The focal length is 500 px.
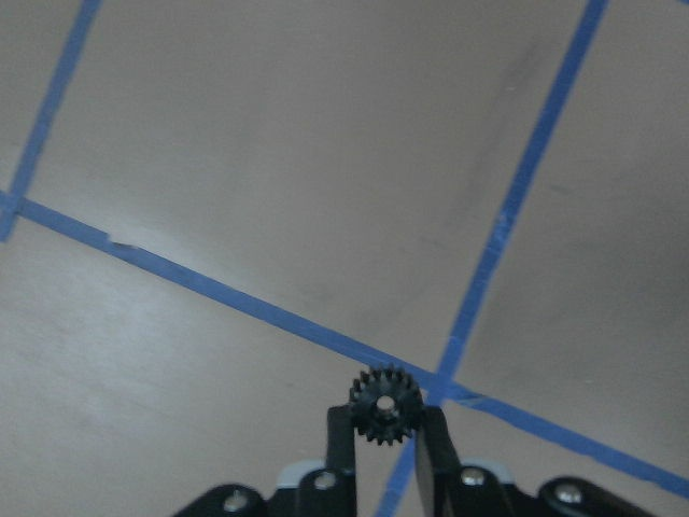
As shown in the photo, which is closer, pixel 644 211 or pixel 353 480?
pixel 353 480

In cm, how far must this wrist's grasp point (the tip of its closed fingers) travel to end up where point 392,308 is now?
11.1

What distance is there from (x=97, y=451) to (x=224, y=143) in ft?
0.592

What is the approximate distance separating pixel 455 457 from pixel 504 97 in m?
0.198

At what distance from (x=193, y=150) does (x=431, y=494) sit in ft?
0.683

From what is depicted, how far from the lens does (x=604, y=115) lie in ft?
0.852

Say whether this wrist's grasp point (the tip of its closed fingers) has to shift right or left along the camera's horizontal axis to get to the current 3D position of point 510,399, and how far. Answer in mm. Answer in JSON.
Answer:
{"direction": "right", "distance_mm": 75}

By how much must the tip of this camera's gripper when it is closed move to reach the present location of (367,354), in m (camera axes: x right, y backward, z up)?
(-0.001, -0.107, 0.006)

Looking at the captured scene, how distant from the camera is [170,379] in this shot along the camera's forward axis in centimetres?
26.9

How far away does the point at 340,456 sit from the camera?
127mm

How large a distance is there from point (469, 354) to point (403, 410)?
129 mm

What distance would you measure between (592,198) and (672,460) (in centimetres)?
14.6

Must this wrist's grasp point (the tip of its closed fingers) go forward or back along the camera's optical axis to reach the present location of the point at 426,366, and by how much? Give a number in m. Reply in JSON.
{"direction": "forward", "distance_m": 0.106}

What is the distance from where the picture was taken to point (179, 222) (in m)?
0.266

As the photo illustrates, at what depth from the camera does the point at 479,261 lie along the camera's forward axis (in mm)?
264

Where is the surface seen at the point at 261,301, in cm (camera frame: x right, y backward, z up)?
(-4.6, -26.7, -2.3)

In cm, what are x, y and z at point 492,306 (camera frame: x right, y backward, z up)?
(7.7, -26.4, -2.5)

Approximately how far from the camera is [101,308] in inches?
10.58

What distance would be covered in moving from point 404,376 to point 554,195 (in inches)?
6.35

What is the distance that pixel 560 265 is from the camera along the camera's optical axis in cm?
26.3

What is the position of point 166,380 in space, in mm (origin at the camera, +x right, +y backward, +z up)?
(-97, -269, -66)

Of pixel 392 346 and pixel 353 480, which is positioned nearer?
pixel 353 480

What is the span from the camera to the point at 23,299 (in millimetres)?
270

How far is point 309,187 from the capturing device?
0.867 ft
